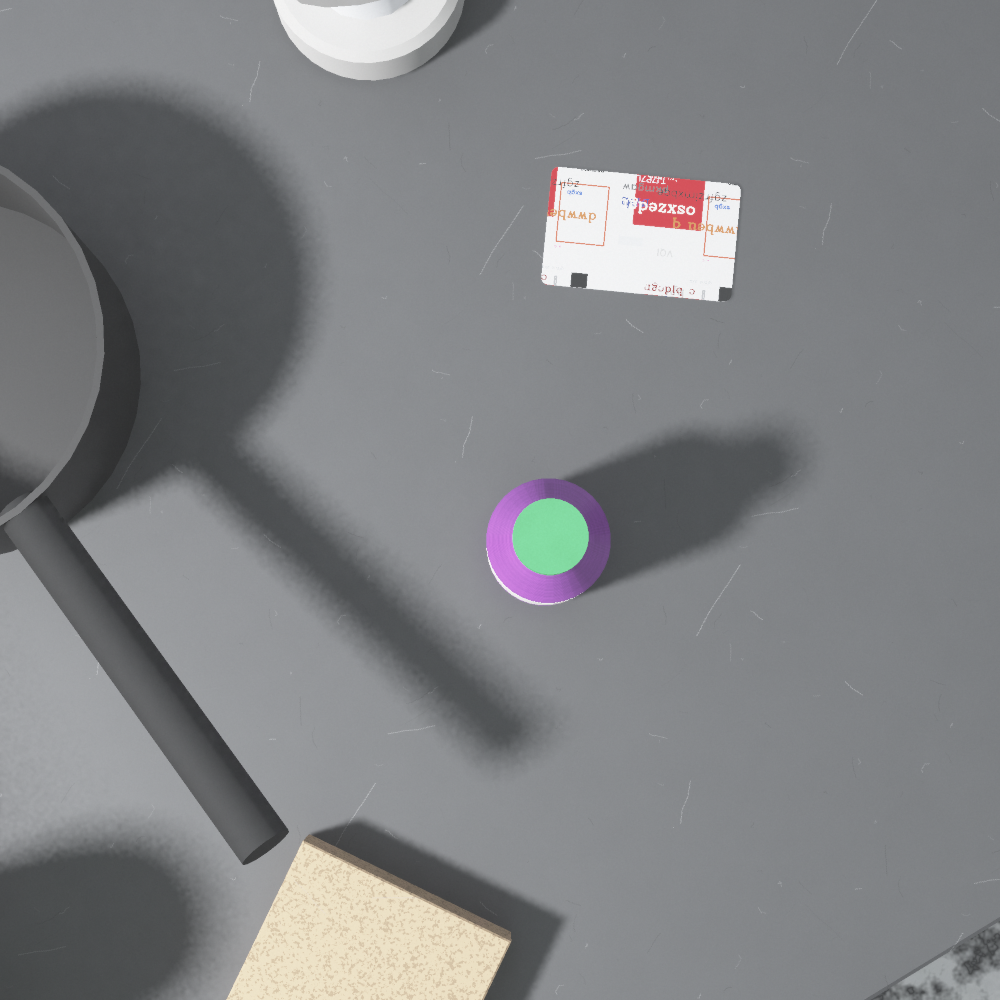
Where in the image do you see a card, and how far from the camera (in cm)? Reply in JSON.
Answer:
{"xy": [641, 234], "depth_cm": 88.8}

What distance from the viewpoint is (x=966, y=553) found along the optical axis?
0.879m

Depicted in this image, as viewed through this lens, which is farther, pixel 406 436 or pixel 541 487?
pixel 406 436

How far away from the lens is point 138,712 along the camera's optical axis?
766 mm

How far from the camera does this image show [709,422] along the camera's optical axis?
2.896ft

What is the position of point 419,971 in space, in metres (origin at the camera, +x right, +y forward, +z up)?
(-0.034, 0.837, -0.201)

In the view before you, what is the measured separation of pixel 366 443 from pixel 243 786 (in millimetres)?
190

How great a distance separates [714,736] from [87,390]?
320mm

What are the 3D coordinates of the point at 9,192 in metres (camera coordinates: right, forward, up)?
(-0.209, 0.838, 0.131)

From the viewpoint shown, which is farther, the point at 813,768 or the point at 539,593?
the point at 813,768

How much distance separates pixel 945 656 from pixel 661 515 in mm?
141

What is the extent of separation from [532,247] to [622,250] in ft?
0.133

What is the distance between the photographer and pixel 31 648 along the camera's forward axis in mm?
875

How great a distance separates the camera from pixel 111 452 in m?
0.857

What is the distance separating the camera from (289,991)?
0.837m

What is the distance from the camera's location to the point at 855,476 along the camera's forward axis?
0.881 m

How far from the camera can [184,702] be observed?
2.507 feet
